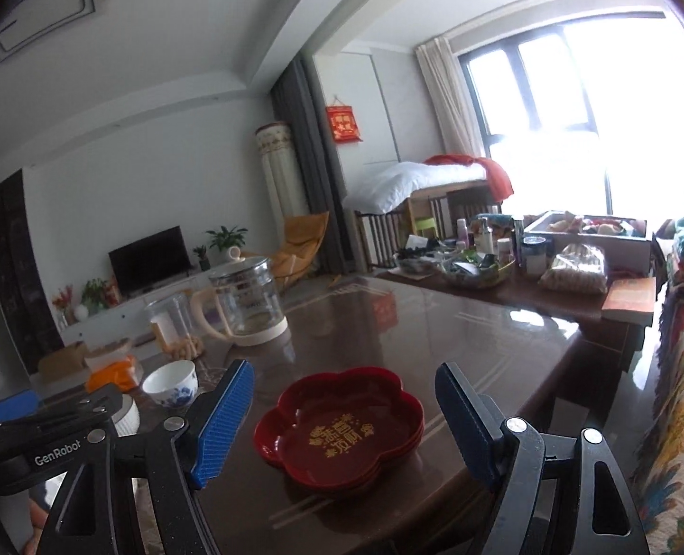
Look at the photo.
How far away does the cluttered side table seen at <511, 262> sit from the point where this was shot? around 0.77m
Looking at this photo, is the spot at <538, 289> or the spot at <576, 156> farther from where the picture was taken? the spot at <576, 156>
In this picture, how far from the camera is the spot at <516, 72>? around 2.09m
Of the spot at <466, 191> and the spot at <490, 272>, which is a longer way from the camera? the spot at <466, 191>
distance from camera to the spot at <485, 201>? around 2.92m
